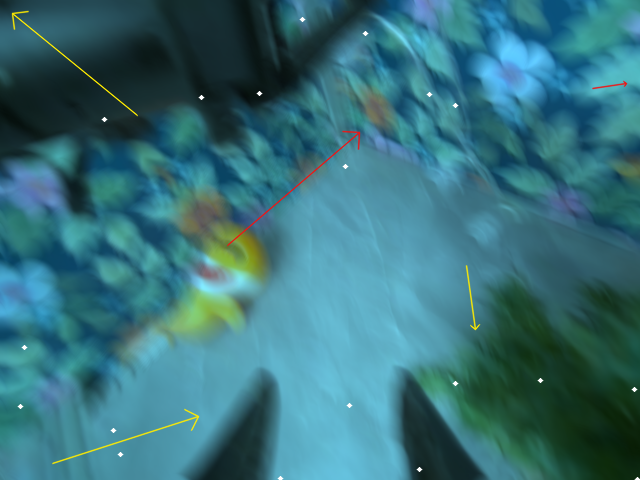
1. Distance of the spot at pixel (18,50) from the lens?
7.5 cm
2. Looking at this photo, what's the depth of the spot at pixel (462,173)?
50.7 cm
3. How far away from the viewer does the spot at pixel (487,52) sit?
34.7 cm
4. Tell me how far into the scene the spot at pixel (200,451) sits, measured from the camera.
39.0 cm
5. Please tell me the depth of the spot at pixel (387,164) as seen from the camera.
57.9 cm
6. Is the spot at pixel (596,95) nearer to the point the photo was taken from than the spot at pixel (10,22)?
no
